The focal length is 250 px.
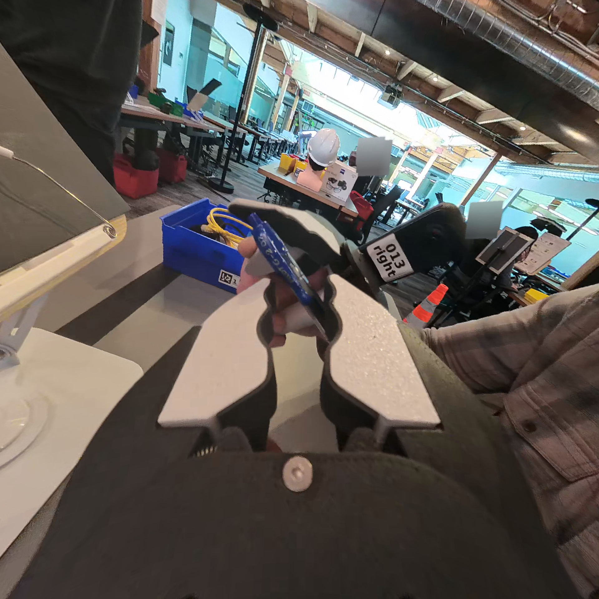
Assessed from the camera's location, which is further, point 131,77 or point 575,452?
point 131,77

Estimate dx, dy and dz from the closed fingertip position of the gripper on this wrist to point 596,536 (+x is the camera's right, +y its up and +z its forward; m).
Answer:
(0.268, -0.224, 0.084)

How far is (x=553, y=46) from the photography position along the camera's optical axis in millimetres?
2677

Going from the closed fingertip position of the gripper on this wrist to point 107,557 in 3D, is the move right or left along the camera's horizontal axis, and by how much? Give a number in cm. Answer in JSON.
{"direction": "left", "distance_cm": 3.1}

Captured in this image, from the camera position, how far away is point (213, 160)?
4414 mm

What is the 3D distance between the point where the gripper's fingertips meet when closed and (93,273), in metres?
0.441

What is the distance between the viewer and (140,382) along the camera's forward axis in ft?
0.233

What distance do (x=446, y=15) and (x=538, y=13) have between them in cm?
113.8

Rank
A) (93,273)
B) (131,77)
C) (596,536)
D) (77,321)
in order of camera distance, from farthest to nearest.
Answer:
(131,77), (93,273), (77,321), (596,536)

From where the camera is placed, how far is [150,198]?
98.51 inches

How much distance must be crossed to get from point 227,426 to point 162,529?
2.3cm

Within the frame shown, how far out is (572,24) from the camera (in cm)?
279.3

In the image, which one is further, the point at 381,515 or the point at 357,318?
the point at 357,318

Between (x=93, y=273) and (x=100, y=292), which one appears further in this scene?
(x=93, y=273)

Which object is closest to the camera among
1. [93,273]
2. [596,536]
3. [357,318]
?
[357,318]

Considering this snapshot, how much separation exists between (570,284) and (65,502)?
3.858 metres

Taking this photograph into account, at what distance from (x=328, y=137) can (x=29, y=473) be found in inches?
73.20

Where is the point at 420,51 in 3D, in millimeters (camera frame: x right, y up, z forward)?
(1546, 3175, 3223)

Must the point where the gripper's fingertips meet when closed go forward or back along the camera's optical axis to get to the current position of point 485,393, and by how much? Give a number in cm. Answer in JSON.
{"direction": "forward", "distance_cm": 25.1}

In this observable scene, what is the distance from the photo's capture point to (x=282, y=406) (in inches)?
14.06

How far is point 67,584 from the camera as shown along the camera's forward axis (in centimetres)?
3.7

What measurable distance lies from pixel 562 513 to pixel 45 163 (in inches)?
22.46

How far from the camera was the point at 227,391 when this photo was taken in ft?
0.226

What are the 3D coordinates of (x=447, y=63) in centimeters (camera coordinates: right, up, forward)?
(192.3, 305.9, 325.7)

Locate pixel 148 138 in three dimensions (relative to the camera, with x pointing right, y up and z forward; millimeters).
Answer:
(-1478, 1567, 2453)

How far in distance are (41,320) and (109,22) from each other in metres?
0.967

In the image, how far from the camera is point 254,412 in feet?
0.228
